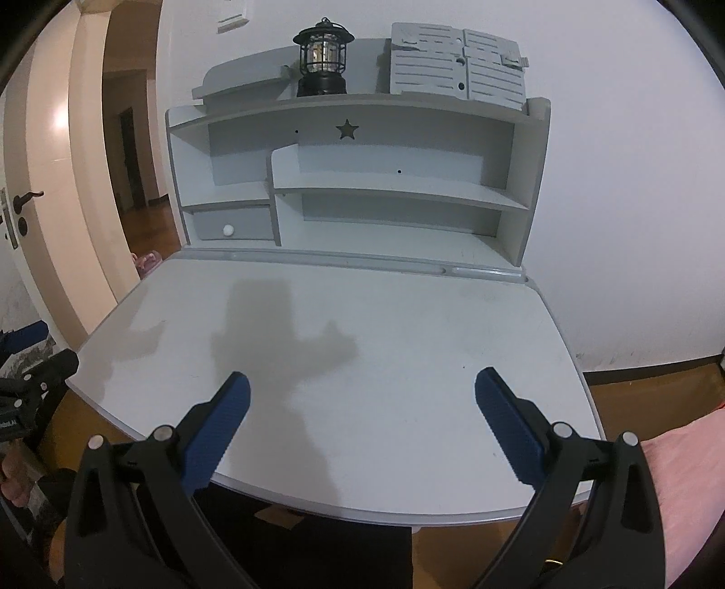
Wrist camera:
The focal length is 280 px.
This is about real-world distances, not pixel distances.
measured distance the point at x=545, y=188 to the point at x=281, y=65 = 65.5 cm
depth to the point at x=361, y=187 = 47.7 cm
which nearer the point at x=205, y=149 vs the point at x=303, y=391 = The point at x=303, y=391
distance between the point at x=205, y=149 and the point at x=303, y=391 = 65.8 cm
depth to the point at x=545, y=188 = 53.3 cm
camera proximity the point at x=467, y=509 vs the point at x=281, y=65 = The point at x=467, y=509
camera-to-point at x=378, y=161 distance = 56.9 cm
